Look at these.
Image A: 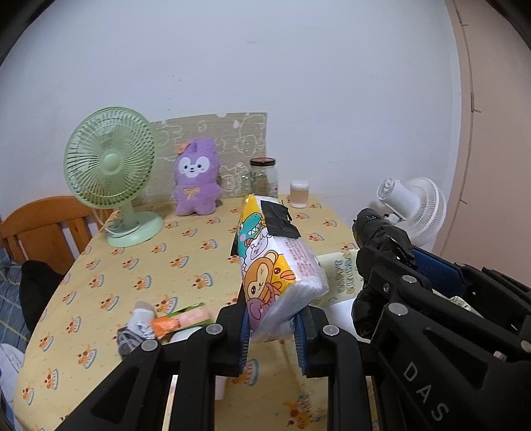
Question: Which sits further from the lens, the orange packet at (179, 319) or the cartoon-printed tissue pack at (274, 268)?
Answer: It's the orange packet.

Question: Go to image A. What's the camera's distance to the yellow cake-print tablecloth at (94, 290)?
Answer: Close to 29.4 cm.

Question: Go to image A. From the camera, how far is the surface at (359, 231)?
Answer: Its depth is about 14.5 cm.

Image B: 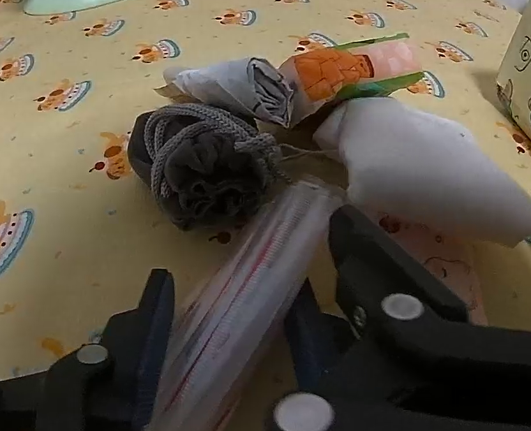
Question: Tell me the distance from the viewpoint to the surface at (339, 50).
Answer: I'd estimate 14.8 cm.

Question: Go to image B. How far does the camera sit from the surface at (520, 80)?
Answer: It's about 19.4 cm away.

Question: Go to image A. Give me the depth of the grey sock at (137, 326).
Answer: Depth: 19.0 cm.

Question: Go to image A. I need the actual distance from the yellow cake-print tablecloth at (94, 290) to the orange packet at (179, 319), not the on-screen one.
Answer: Roughly 24.7 cm.

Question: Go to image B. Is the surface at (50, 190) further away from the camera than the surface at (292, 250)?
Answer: yes

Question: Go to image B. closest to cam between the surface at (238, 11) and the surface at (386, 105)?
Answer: The surface at (386, 105) is nearer the lens.

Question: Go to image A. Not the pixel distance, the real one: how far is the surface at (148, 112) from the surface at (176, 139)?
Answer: 13.6 cm

